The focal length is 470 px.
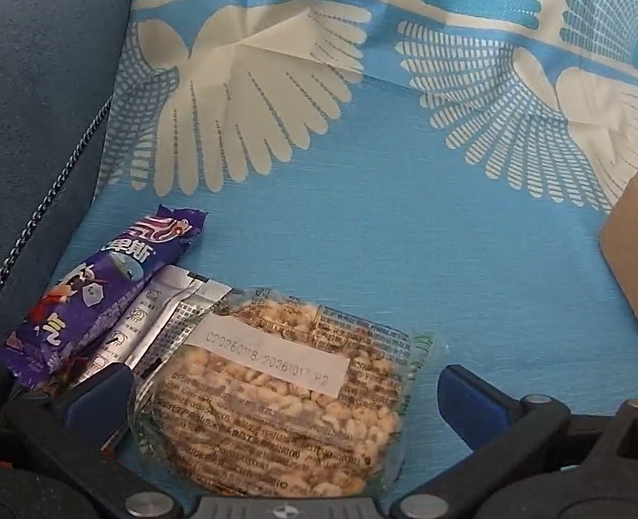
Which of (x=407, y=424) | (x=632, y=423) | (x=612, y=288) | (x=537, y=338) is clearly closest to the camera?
(x=632, y=423)

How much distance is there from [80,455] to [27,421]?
0.017 meters

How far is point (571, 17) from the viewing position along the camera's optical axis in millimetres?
316

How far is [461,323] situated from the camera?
0.668ft

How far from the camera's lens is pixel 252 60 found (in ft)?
0.844

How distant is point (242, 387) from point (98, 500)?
3.38 inches

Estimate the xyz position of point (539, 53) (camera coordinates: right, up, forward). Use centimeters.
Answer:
(18.0, 16.4, 32.2)

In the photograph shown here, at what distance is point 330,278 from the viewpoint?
0.710ft

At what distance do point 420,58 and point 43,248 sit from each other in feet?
0.893

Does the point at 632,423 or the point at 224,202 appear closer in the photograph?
the point at 632,423

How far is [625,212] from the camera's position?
0.223m

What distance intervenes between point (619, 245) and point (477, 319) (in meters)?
0.108

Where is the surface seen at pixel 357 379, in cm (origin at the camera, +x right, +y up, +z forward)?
(1.3, -3.9, 15.0)

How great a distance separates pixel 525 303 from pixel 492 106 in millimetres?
175

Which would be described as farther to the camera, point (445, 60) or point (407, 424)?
point (445, 60)

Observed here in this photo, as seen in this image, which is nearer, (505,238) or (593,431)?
(593,431)

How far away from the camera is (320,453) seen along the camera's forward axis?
13.1cm

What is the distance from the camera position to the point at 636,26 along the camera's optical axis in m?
0.331

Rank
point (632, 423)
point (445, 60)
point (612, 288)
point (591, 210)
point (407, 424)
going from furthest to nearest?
point (445, 60) > point (591, 210) > point (612, 288) > point (407, 424) > point (632, 423)

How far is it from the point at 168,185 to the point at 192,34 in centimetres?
11.9

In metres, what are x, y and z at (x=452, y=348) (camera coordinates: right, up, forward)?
(0.058, -0.038, 0.194)

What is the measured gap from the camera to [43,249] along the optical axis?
7.66 inches

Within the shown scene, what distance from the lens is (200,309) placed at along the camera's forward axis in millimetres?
181
